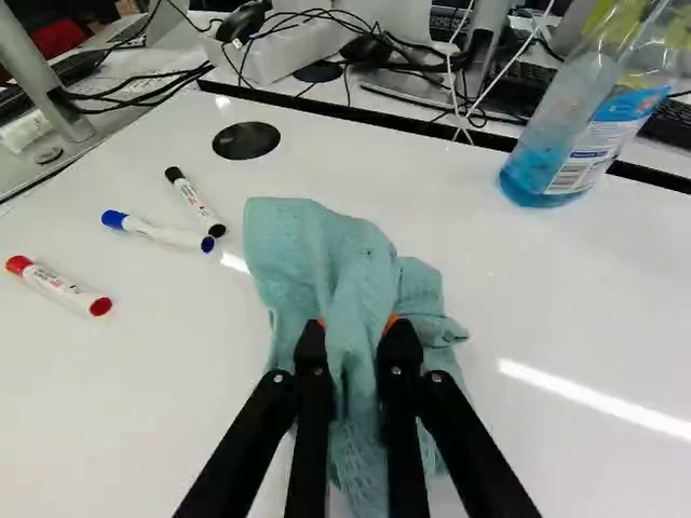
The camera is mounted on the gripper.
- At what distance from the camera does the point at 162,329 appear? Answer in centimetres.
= 20.4
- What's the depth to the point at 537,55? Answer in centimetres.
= 49.2
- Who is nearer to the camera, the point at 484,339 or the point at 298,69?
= point at 484,339
